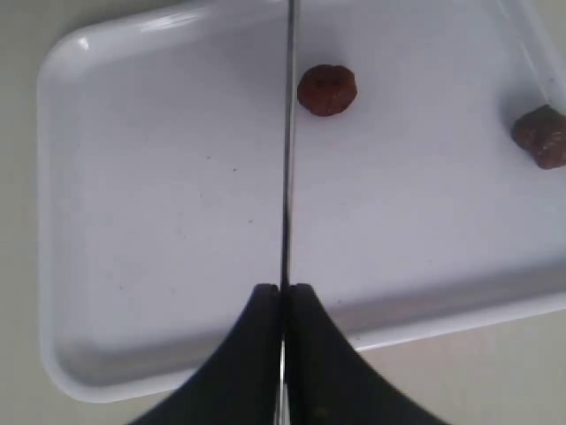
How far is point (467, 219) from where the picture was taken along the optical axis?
7.63 inches

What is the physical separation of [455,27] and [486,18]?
1.6 cm

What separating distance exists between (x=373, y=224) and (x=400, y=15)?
0.373 ft

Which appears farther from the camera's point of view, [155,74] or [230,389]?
[155,74]

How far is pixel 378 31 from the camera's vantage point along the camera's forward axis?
0.750 ft

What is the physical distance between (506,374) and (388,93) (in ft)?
0.44

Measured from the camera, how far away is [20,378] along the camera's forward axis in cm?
19.8

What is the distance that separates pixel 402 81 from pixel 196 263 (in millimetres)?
134

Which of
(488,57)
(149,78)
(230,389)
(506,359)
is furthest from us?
(149,78)

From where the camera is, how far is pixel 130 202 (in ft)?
0.71

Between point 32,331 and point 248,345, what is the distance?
166mm

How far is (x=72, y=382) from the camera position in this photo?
0.618 feet

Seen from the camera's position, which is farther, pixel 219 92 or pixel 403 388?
pixel 219 92

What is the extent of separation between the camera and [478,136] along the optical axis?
0.20 meters

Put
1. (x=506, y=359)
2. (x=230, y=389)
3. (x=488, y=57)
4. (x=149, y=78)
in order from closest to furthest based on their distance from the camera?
(x=230, y=389)
(x=506, y=359)
(x=488, y=57)
(x=149, y=78)

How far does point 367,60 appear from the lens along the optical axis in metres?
0.22

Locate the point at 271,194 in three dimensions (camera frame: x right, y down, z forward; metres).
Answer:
(-0.005, 0.000, 0.209)

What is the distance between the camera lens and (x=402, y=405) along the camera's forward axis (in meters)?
0.07

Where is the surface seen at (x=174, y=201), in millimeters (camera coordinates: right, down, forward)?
(-53, 3, 214)

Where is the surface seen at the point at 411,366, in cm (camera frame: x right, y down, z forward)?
(5.3, 7.0, 18.0)

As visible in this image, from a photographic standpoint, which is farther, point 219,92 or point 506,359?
point 219,92

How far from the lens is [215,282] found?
0.20 metres
